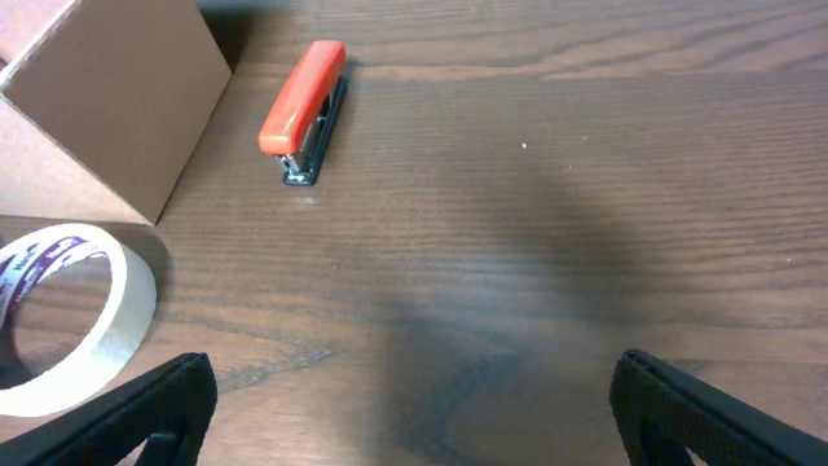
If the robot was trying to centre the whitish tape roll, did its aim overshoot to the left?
no
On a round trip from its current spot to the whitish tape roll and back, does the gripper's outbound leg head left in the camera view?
yes
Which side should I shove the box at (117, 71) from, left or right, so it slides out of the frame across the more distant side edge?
left
